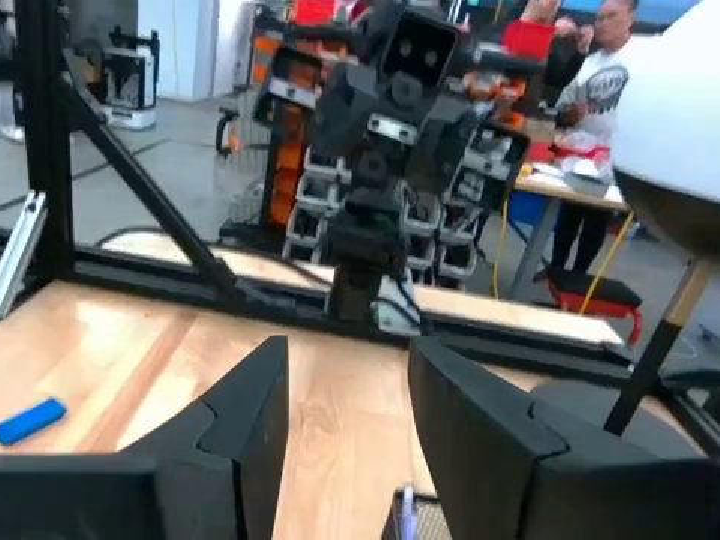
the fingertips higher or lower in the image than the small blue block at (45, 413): higher
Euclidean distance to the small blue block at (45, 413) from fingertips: 0.358 meters
